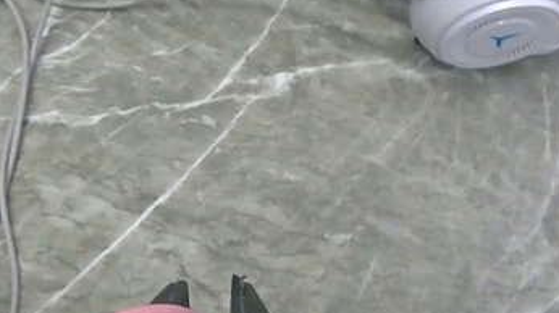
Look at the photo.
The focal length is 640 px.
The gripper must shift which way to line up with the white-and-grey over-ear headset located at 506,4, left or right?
right
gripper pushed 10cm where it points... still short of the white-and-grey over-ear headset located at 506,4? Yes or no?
yes
